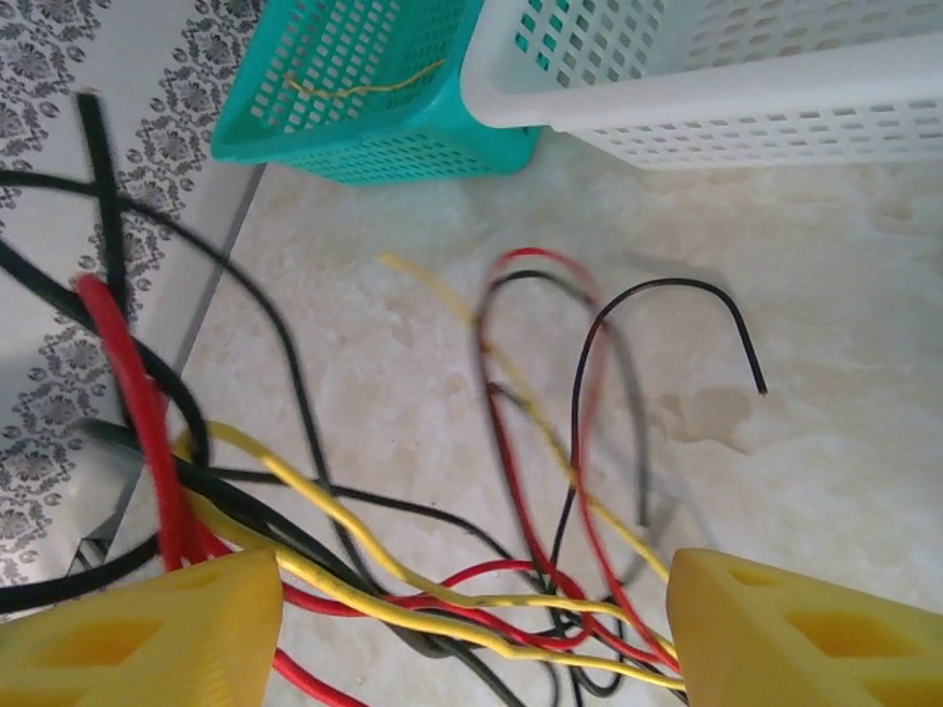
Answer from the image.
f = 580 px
Give the along-axis distance from the fingertip plane to the white basket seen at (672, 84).

0.135 meters

Which way is the white basket from the fingertips, left or right, and how far?

right 0.064 meters

What's the gripper-frame vertical offset between the gripper's line and the white basket?

up 0.072 meters

